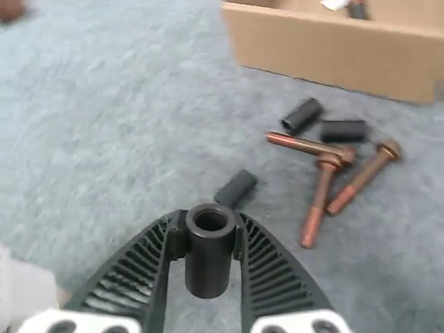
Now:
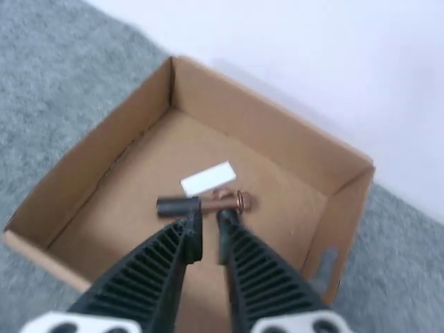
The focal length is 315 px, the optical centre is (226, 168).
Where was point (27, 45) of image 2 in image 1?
out of view
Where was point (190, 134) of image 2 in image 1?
out of view
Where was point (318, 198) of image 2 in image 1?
out of view
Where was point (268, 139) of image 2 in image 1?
out of view
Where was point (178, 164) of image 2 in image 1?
out of view
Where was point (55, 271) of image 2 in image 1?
[261, 10]
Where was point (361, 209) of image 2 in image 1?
out of view
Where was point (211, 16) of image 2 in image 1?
out of view
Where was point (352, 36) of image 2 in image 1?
out of view
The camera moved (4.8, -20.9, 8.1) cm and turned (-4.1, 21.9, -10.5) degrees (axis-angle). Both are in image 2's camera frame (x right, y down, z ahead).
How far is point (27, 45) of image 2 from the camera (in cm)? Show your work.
In image 1: out of view, so can't triangulate
Depth by eye ≈ 31.0 cm
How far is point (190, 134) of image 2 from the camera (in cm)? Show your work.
In image 1: out of view, so can't triangulate
Depth by eye ≈ 30.3 cm
